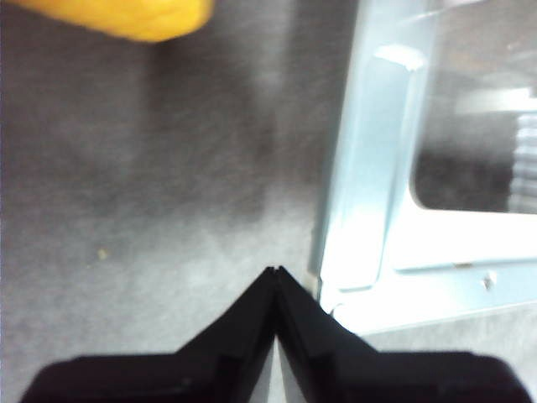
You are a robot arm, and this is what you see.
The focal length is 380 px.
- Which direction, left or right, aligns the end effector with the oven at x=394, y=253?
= right
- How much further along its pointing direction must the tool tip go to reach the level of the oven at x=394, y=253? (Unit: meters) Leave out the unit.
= 0.022
